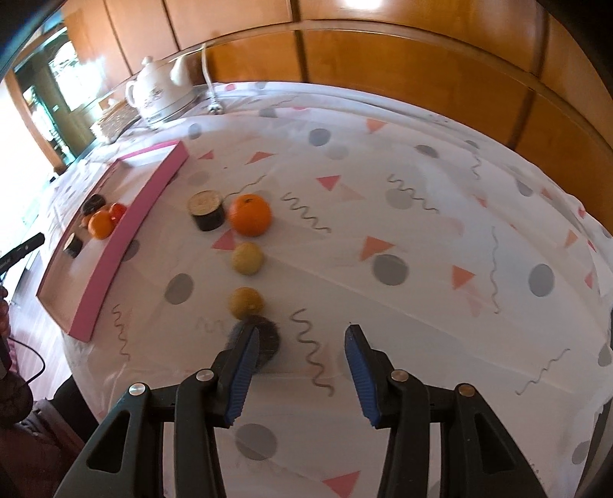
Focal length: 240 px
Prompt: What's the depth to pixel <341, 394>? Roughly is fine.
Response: The z-distance from the camera to pixel <341, 394> is 14 centimeters.

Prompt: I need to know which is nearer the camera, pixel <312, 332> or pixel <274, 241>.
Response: Of pixel <312, 332> and pixel <274, 241>, the lower depth value goes to pixel <312, 332>.

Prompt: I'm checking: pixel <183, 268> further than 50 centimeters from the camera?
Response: no

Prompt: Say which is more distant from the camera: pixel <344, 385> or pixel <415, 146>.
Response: Between pixel <344, 385> and pixel <415, 146>, the one lying at greater depth is pixel <415, 146>.

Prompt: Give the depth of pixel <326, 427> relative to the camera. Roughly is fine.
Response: The distance from the camera to pixel <326, 427> comes out to 13 centimeters.

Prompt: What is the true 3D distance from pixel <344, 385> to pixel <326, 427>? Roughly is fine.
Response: The segment joining pixel <344, 385> and pixel <326, 427> has a length of 3 centimeters.

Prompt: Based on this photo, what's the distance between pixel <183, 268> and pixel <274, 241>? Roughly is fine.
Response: The 3D distance between pixel <183, 268> and pixel <274, 241> comes to 9 centimeters.

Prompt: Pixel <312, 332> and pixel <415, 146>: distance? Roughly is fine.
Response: The actual distance between pixel <312, 332> and pixel <415, 146> is close to 24 centimeters.

